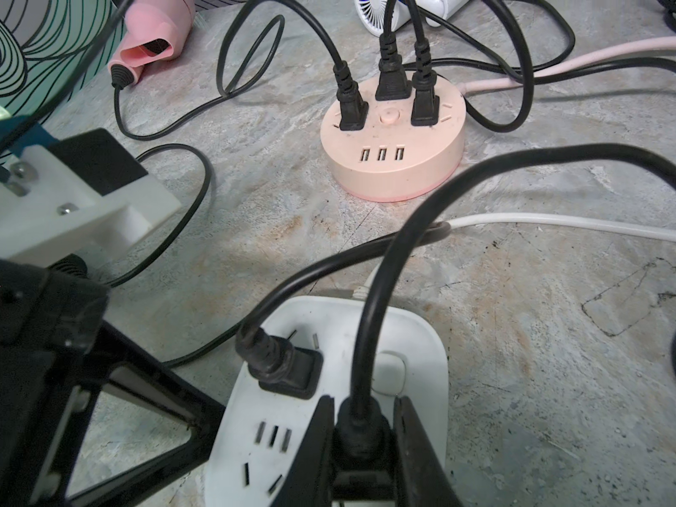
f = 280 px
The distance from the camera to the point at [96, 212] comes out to 124 mm.
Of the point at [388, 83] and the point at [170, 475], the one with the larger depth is the point at [388, 83].
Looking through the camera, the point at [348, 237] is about 202 mm away.
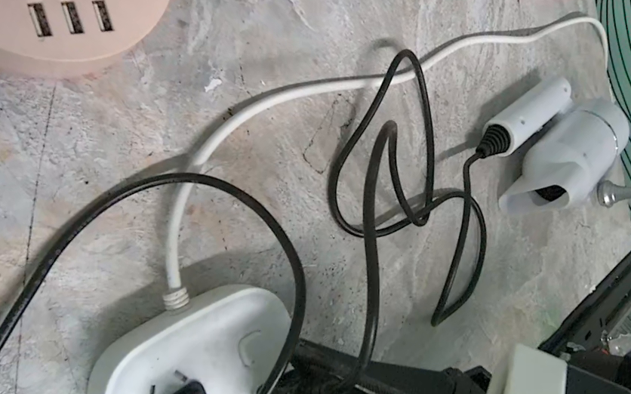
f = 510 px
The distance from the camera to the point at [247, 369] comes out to 263 mm.
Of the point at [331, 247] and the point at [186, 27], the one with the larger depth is the point at [331, 247].
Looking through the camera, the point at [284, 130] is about 319 mm away.
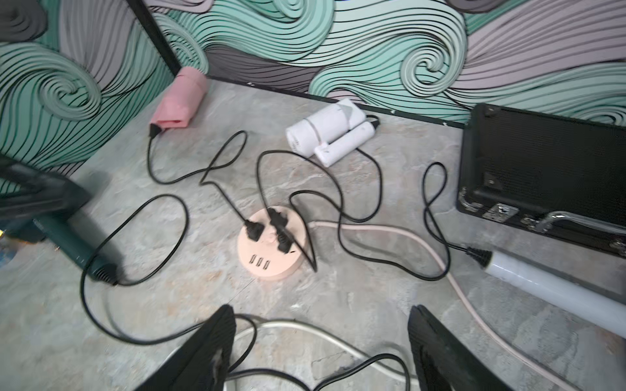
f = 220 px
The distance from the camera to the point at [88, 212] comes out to 436 mm.
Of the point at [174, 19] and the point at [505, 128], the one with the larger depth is the point at [174, 19].
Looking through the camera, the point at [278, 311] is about 319 mm away.
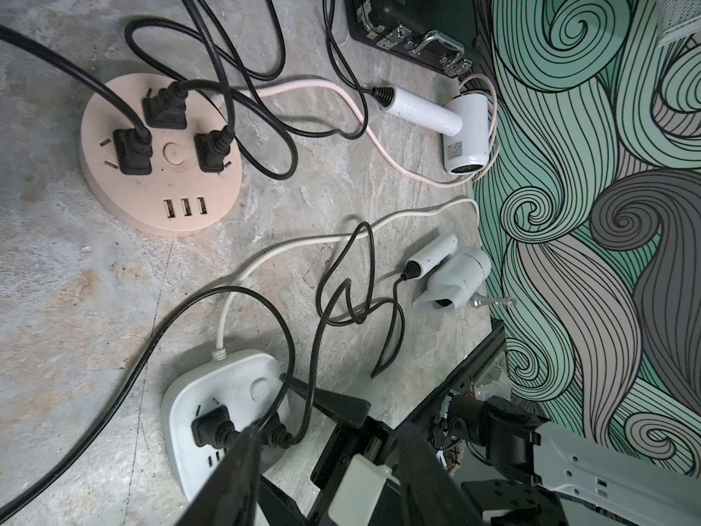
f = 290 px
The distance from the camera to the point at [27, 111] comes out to 177 mm.
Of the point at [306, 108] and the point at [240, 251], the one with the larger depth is the point at [306, 108].
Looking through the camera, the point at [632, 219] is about 561 mm away.
